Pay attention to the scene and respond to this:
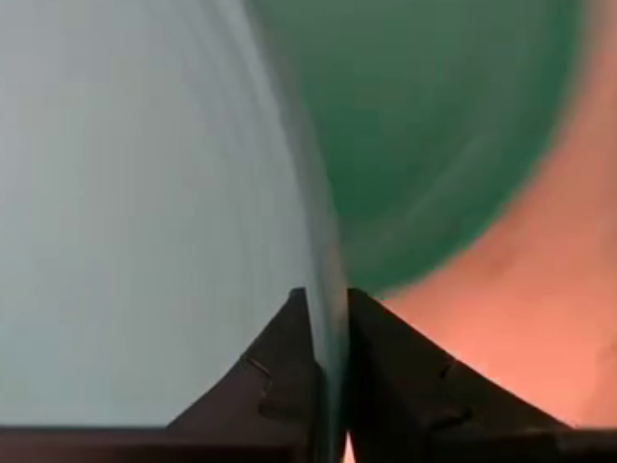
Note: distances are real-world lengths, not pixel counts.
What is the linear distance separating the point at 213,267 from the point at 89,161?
4.6 cm

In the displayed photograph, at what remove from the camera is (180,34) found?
0.118 metres

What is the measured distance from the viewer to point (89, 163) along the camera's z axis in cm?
14.2

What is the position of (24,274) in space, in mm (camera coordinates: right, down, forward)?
(-91, 14, 168)

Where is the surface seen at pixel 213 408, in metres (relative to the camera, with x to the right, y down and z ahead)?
(-0.011, 0.020, 0.061)

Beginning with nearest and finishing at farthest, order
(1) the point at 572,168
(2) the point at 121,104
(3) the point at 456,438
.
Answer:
(3) the point at 456,438 < (2) the point at 121,104 < (1) the point at 572,168

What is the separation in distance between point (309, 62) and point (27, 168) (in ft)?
0.394

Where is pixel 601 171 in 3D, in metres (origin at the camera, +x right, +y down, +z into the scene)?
(0.110, -0.023, 0.211)

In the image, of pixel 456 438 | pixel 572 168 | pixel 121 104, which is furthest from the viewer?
pixel 572 168

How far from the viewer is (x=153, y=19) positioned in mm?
119

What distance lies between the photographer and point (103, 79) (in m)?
0.132

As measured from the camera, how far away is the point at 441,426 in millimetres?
59

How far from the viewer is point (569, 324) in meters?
0.217

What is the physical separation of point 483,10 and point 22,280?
18.6 centimetres

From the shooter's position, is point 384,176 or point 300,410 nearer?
point 300,410

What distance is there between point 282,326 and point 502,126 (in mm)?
144

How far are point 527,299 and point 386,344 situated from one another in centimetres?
16.1

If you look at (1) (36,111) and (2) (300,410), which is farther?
(1) (36,111)

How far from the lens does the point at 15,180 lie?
0.523 feet

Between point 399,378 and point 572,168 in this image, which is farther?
point 572,168

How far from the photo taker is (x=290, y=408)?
0.061m

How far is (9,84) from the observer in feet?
0.490

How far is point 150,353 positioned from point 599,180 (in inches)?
6.88
